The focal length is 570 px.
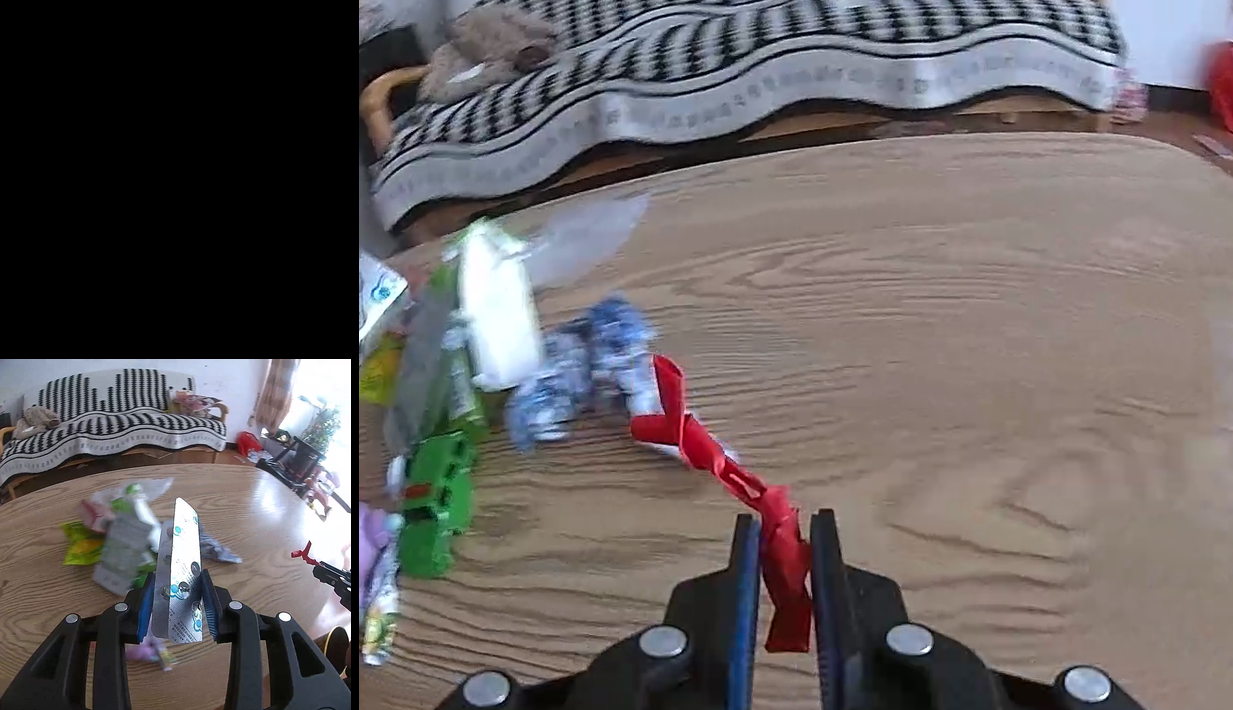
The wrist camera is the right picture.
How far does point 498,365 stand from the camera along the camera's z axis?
0.283 m

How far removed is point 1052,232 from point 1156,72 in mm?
1972

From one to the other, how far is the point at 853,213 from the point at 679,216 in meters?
0.143

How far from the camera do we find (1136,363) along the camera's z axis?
0.261 m

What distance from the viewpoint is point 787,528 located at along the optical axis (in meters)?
0.118

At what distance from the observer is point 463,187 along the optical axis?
1.048m

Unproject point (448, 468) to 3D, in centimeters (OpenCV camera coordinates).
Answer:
(-18.1, 5.6, 25.3)

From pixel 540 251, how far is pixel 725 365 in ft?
0.616

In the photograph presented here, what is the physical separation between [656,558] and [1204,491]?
242mm

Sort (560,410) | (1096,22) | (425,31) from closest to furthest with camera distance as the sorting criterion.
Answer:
(560,410), (1096,22), (425,31)

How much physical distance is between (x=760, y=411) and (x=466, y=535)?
0.165m

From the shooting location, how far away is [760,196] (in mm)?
453

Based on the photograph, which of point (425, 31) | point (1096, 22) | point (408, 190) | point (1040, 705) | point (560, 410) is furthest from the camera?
point (425, 31)

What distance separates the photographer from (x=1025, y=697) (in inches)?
2.49

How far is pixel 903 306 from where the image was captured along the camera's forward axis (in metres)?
0.320

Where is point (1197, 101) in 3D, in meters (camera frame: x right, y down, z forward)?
(1.555, -1.022, 1.655)

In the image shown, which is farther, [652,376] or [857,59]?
[857,59]

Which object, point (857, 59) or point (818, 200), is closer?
point (818, 200)

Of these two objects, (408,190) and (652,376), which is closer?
(652,376)

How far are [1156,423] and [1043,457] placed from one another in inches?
2.58

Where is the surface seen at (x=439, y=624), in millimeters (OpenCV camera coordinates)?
(-167, 123, 206)

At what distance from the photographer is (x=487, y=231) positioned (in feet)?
0.993

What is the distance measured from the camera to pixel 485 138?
99.6cm
